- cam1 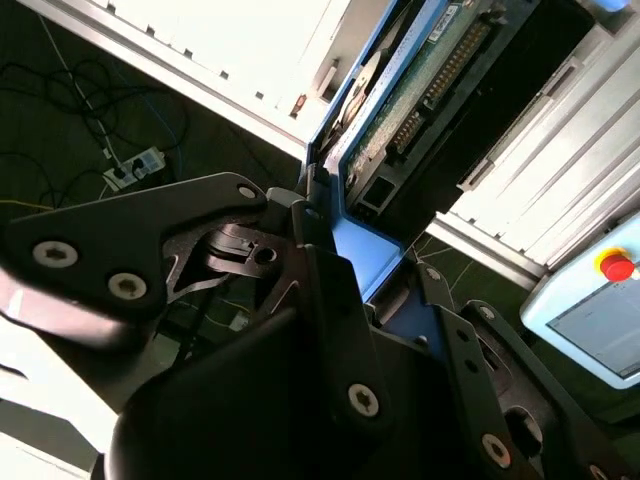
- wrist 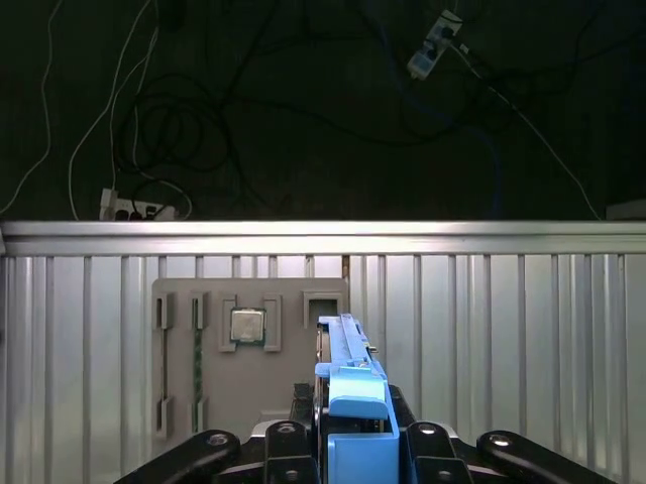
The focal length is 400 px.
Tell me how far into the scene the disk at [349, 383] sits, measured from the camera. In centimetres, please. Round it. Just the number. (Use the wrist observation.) 13
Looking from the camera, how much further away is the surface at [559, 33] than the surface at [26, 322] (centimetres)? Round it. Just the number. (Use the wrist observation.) 89
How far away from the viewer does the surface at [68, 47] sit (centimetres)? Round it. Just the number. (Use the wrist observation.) 126
